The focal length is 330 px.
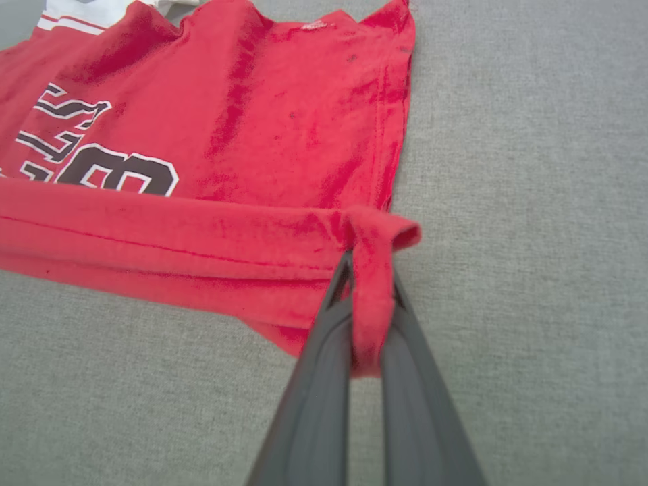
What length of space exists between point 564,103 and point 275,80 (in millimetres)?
191

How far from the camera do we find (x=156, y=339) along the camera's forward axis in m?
0.180

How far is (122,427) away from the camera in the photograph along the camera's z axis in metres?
0.170

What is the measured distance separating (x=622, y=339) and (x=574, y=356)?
0.024m

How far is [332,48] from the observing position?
0.763ft

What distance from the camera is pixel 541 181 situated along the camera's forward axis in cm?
16.5

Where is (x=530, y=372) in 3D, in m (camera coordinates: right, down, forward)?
(0.093, 0.058, 0.136)

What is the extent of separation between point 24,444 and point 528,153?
0.315 metres

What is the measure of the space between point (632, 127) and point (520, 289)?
128mm

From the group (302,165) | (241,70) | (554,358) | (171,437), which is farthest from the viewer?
(241,70)

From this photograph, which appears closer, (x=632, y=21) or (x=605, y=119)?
(x=605, y=119)

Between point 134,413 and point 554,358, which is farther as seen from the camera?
point 134,413

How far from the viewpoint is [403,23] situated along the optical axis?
22.2 centimetres

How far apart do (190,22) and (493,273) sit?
298mm

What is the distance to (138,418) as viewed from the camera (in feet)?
0.557

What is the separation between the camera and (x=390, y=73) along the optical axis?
0.207 metres

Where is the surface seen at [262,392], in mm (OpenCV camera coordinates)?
(-29, 71, 160)

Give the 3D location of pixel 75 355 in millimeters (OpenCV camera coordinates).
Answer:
(-133, 61, 188)

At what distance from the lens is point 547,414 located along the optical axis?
5.12 inches

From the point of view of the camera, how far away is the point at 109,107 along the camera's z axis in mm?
247

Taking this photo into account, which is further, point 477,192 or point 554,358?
point 477,192

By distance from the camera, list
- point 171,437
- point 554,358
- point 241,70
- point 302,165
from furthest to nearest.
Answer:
1. point 241,70
2. point 302,165
3. point 171,437
4. point 554,358

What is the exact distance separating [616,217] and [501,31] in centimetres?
16.0
